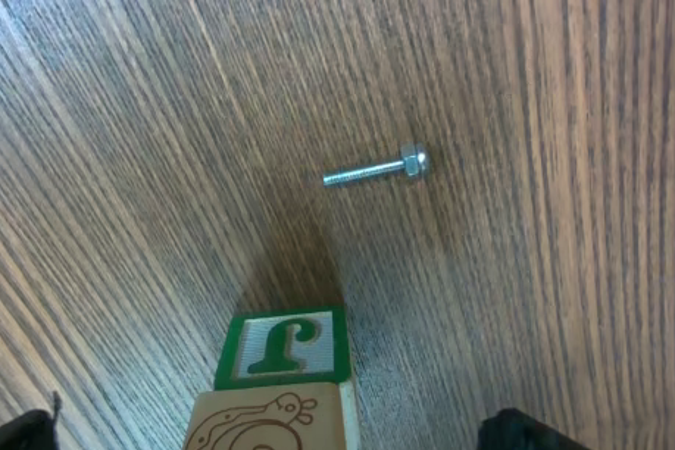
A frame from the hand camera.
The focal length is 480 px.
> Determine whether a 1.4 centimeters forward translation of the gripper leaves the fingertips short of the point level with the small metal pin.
Yep
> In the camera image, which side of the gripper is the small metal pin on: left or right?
right
